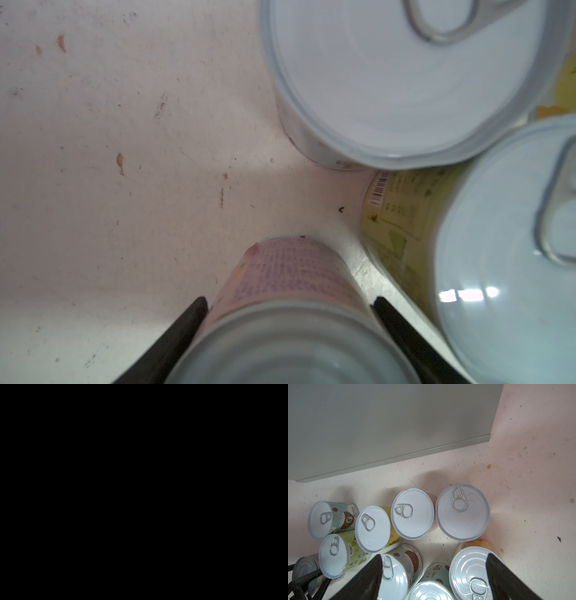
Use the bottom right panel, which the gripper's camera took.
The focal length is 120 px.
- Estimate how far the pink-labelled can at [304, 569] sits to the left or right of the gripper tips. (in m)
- About 0.258 metres left, I think.
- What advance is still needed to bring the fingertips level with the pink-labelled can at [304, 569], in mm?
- Close to 94 millimetres.
